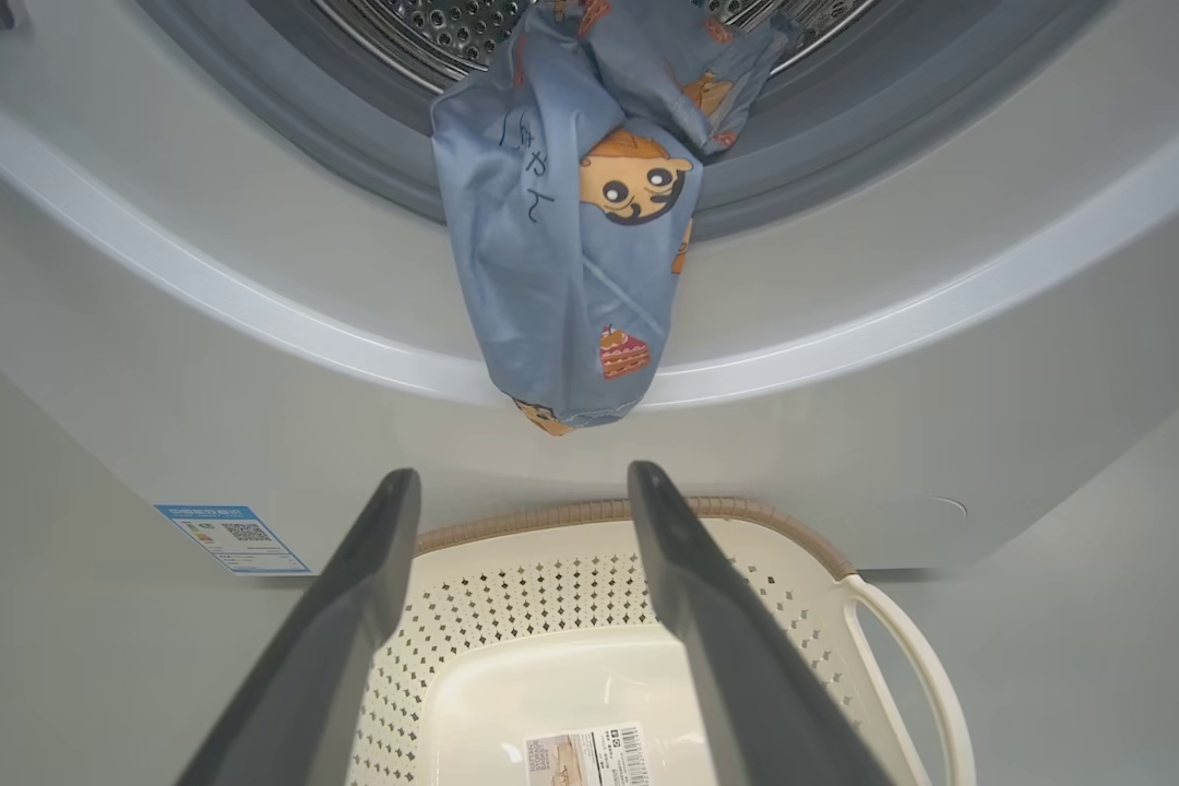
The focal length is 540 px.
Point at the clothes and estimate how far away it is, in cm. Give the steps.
Pixel: (567, 253)
Edge pixels: (432, 125), (690, 234)
Span in pixels = √((690 − 432)² + (234 − 125)²) = 280 px
Physical span ≈ 10.2 cm
Distance from the camera = focal length × physical span ÷ span in pixels = 540 × 10.2 ÷ 280 = 19.7 cm
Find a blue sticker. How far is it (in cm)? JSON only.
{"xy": [228, 536], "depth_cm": 38.8}
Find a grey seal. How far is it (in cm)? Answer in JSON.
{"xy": [330, 141], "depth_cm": 19.3}
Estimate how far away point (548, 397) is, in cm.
22.5
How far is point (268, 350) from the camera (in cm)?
23.8
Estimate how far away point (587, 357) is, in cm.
20.4
